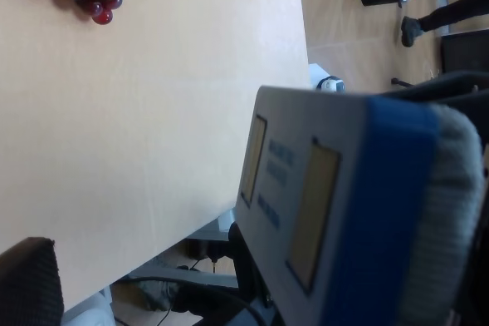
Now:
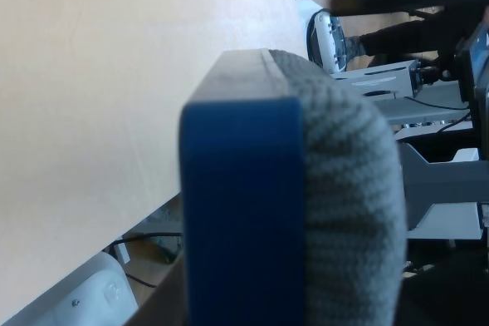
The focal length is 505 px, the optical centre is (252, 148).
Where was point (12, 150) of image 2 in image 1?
[39, 182]
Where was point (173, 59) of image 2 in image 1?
[193, 111]
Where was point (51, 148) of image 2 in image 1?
[73, 183]
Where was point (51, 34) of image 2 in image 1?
[89, 78]
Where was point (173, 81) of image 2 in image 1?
[191, 132]
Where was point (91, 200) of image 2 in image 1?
[102, 237]
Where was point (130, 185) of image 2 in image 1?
[139, 226]
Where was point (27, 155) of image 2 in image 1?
[51, 188]
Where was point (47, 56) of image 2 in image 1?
[83, 97]
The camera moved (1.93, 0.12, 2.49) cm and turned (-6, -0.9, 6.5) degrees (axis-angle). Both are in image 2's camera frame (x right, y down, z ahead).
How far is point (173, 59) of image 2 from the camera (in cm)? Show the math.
Match in image 1: (193, 111)
Lens distortion: small
Corrected for the turn = (193, 111) rotated by (6, 0.9, -6.5) degrees = (193, 64)
Disparity in x = 193 - 173 = 20 px
Pixels from centre = 193 - 252 = -59 px
Depth = (focal length * move right - pixels from centre * move ahead) / disparity = (505 * 1.93 - (-59) * 2.49) / 20 = (974.65 - (-146.91)) / 20 = 1121.56 / 20 = 56.1 cm
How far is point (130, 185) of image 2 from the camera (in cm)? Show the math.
Match in image 1: (139, 226)
Lens distortion: small
Corrected for the turn = (139, 226) rotated by (6, 0.9, -6.5) degrees = (155, 184)
Disparity in x = 155 - 130 = 25 px
Pixels from centre = 155 - 252 = -97 px
Depth = (focal length * move right - pixels from centre * move ahead) / disparity = (505 * 1.93 - (-97) * 2.49) / 25 = (974.65 - (-241.53)) / 25 = 1216.18 / 25 = 48.6 cm
